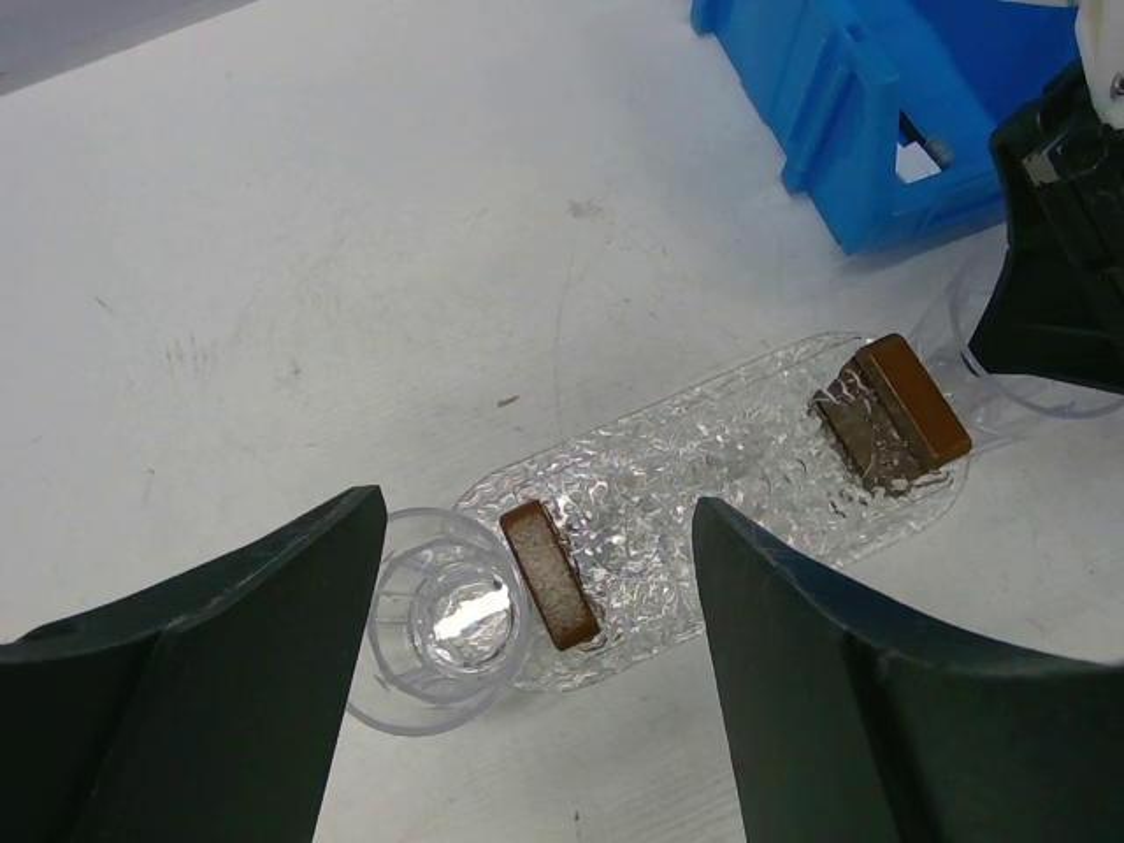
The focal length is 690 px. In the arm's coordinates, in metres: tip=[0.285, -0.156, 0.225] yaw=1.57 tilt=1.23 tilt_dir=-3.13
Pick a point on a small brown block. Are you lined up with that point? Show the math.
Small brown block: pixel (552, 580)
Spot straight below the gripper: (561, 583)
Offset right in the image ≈ -0.004 m
Offset up in the image ≈ 0.001 m
Image right, in the arm's axes = (cos(yaw), sin(yaw)) = (cos(1.57), sin(1.57)) = (0.001, 1.000)
Image up, in the arm's axes = (-sin(yaw), cos(yaw)) = (-1.000, 0.001)
Move = offset right × image right + offset up × image up = -0.004 × (0.001, 1.000) + 0.001 × (-1.000, 0.001) = (-0.001, -0.004) m
New position = tip + move = (0.285, -0.156) + (-0.001, -0.004) = (0.284, -0.160) m
Distance to move = √((-0.001)² + (-0.004)²) = 0.004 m
Lined up (within 0.02 m)? 0.004 < 0.02, so yes
